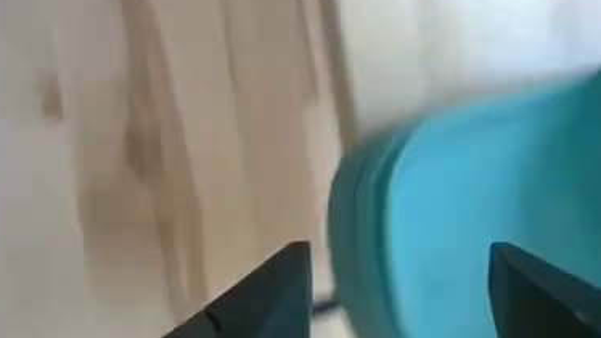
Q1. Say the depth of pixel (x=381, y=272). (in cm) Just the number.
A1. 15.7

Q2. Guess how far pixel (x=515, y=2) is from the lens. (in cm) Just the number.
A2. 21.3

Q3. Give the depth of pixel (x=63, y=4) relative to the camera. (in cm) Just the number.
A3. 27.5

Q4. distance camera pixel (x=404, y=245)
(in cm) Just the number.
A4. 15.9

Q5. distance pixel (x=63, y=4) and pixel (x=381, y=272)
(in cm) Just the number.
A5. 21.6

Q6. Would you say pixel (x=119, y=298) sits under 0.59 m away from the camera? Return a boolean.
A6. true

